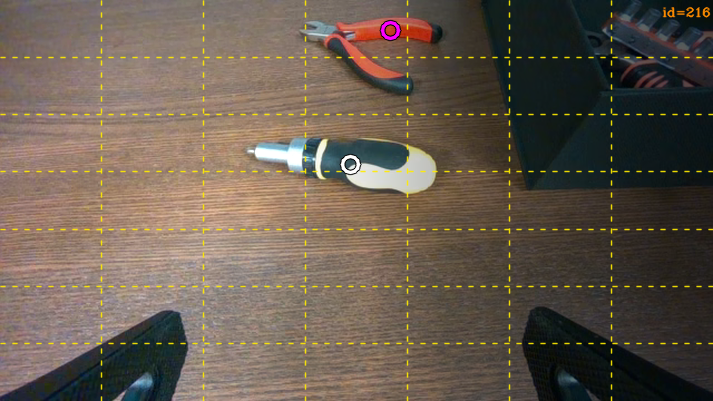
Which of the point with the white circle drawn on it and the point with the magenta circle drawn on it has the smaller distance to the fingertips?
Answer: The point with the white circle drawn on it, it's closer.
